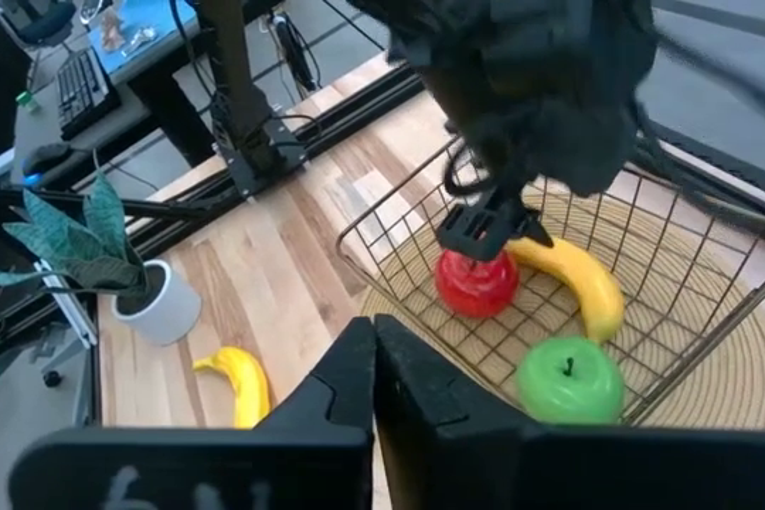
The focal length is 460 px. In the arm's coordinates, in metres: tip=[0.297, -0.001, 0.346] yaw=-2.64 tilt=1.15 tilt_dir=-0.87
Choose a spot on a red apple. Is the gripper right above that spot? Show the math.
Red apple: at (476, 285)
Where the gripper would land: below the picture
Gap right in the picture ≈ 0.019 m
Gap up in the picture ≈ 0.220 m
Picture right, in the arm's axes = (cos(yaw), sin(yaw)) = (cos(-2.64), sin(-2.64)) = (-0.877, -0.481)
Picture up, in the arm's axes = (-sin(yaw), cos(yaw)) = (0.481, -0.877)
Move = gap right · picture right + gap up · picture up = 0.019 · (-0.877, -0.481) + 0.220 · (0.481, -0.877) = (0.089, -0.202) m
Goal = tip + move = (0.297, -0.001) + (0.089, -0.202) = (0.386, -0.203) m
Length of the move = √(0.089² + (-0.202)²) = 0.221 m
Lined up (within 0.02 m)? 0.221 ≥ 0.02, so no
